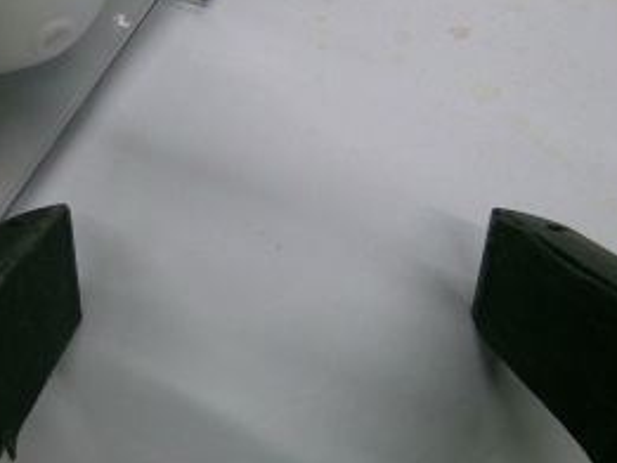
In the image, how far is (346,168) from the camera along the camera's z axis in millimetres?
120

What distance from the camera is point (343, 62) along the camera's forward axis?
13.4cm

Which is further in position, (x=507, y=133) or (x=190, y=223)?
(x=507, y=133)

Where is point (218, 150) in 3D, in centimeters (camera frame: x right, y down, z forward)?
(-2.1, -1.9, 11.7)

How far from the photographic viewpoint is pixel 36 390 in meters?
0.069

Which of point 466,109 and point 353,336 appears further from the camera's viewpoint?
point 466,109

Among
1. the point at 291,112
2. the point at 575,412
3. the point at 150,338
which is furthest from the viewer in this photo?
the point at 291,112

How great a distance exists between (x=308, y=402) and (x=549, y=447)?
4.4 cm

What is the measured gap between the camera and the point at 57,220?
3.07 inches

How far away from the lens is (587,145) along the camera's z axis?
0.133 meters

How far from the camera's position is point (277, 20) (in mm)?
137

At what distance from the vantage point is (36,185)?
4.18 inches

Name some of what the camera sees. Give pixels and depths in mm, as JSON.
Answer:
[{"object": "white capsule", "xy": [24, 1], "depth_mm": 86}, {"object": "box wall", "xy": [31, 150], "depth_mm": 110}]

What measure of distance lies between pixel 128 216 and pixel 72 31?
4.0 centimetres

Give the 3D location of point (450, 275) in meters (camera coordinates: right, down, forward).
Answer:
(0.029, 0.009, 0.112)

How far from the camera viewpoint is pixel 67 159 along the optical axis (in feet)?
0.361

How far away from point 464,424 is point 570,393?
2.8 cm
